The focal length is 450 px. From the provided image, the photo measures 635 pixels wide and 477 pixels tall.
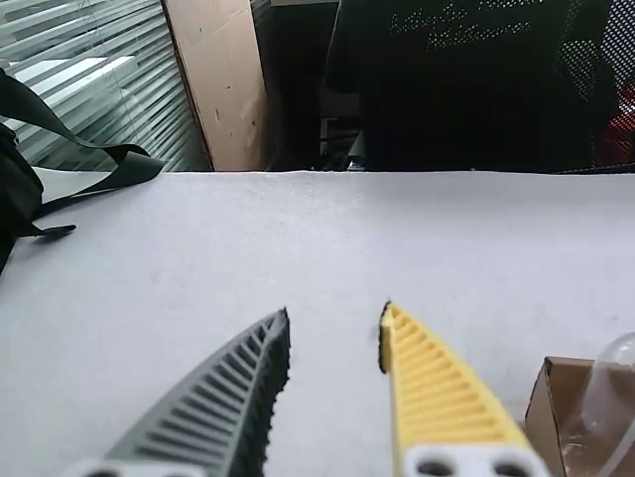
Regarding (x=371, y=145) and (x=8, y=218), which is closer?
(x=8, y=218)

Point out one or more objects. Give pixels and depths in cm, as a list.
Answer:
- cardboard panel [222,79]: 104.6 cm
- box [556,397]: 20.5 cm

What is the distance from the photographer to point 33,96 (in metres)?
0.465

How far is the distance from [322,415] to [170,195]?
0.297m

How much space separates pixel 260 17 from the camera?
49.48 inches

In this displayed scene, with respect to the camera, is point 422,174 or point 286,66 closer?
point 422,174

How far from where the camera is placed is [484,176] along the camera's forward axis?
1.421 ft

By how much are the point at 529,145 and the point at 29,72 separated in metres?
0.641

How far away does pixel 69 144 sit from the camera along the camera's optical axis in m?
0.577

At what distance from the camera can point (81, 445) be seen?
25.1cm

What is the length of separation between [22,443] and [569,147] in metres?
0.595

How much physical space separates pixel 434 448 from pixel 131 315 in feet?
0.972

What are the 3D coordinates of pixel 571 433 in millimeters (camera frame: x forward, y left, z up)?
(191, -108, -83)

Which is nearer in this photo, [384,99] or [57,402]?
[57,402]

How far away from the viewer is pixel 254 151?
4.049 feet

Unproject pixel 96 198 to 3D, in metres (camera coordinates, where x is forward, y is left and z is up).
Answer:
(0.463, 0.228, 0.041)

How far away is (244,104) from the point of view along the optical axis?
117.1 cm

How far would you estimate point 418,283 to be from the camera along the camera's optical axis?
0.323 meters
